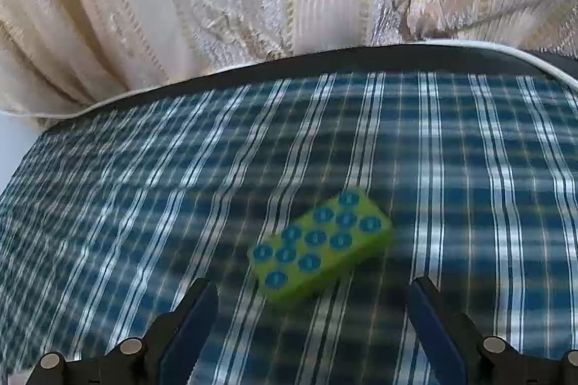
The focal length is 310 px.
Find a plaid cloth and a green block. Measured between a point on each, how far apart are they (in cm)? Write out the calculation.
Plaid cloth: at (551, 223), depth ≈ 12.0 cm
Green block: at (347, 230), depth ≈ 13.2 cm
Offset in the image plane ≈ 10.0 cm
Depth offset = 13.2 - 12.0 = 1.2 cm
Total distance = √(offset in the image plane² + depth offset²) = √(10.0² + 1.2²) = 10.1 cm
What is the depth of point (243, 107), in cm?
23.8
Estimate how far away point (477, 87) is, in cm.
18.8
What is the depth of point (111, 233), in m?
0.191
